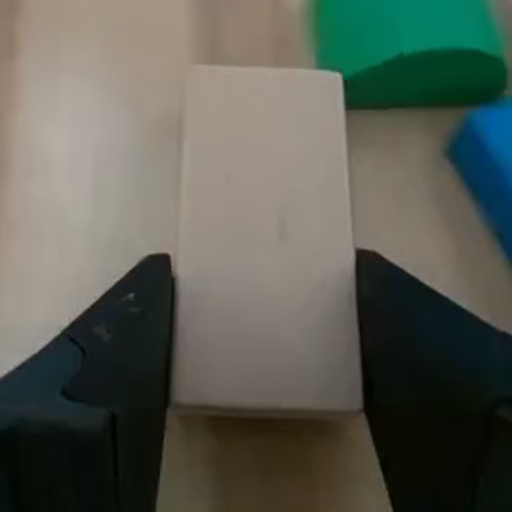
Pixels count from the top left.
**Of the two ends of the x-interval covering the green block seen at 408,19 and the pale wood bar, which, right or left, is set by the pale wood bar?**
left

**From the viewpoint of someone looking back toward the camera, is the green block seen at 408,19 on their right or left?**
left

